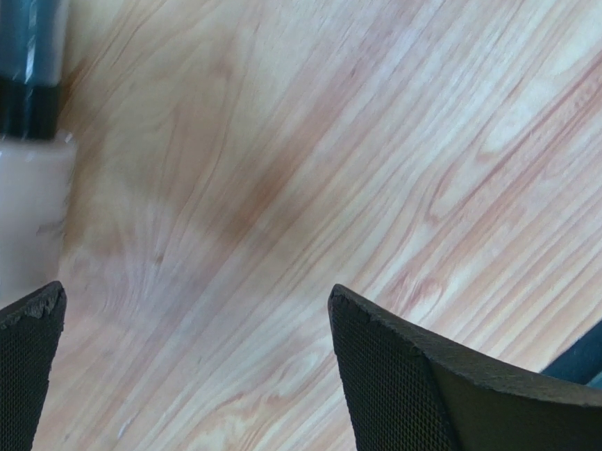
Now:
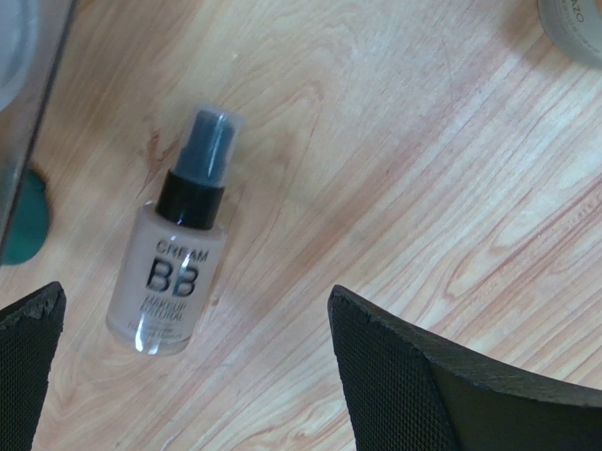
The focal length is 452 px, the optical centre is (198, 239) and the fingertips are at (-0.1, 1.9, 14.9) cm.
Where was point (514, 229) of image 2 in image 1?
[504, 129]
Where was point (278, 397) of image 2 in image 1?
[245, 359]
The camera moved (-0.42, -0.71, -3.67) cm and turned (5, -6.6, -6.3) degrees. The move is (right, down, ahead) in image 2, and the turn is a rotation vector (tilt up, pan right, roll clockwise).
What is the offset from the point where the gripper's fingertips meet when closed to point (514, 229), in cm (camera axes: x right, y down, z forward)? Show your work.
Same point in image 1: (504, 129)
Lens distortion: small
Without the rotation = (504, 129) rotated by (-5, 6.6, 6.3) degrees = (590, 201)
Parallax in x = 590 - 514 = 76 px
Pixels from centre = 590 - 198 = 392 px
Depth = (focal length * move right - pixels from centre * move ahead) / parallax = (452 * (-0.42) - 392 * (-3.67)) / 76 = (-189.84 - (-1438.64)) / 76 = 1248.8 / 76 = 16.4 cm
Right of the camera = (x - centre x) * depth / focal length = (514 - 198) * 16.4 / 452 = 11.5 cm
Down from the camera = (y - centre y) * depth / focal length = (229 - 239) * 16.4 / 452 = -0.4 cm
Offset = (right, down, depth) - fingertips = (11.5, -0.4, 16.4) - (-0.1, 1.9, 14.9) = (11.6, -2.3, 1.5) cm
Between the fingers? no
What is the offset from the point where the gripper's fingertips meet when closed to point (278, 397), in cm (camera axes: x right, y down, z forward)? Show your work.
Same point in image 1: (245, 359)
Lens distortion: small
Without the rotation = (245, 359) rotated by (-5, 6.6, 6.3) degrees = (284, 412)
Parallax in y = 412 - 397 = 15 px
Pixels from centre = 412 - 239 = 173 px
Depth = (focal length * move down - pixels from centre * move ahead) / parallax = (452 * (-0.71) - 173 * (-3.67)) / 15 = (-320.92 - (-634.91)) / 15 = 313.99 / 15 = 20.9 cm
Right of the camera = (x - centre x) * depth / focal length = (278 - 198) * 20.9 / 452 = 3.7 cm
Down from the camera = (y - centre y) * depth / focal length = (397 - 239) * 20.9 / 452 = 7.3 cm
Offset = (right, down, depth) - fingertips = (3.7, 7.3, 20.9) - (-0.1, 1.9, 14.9) = (3.8, 5.4, 6.0) cm
Between the fingers? no
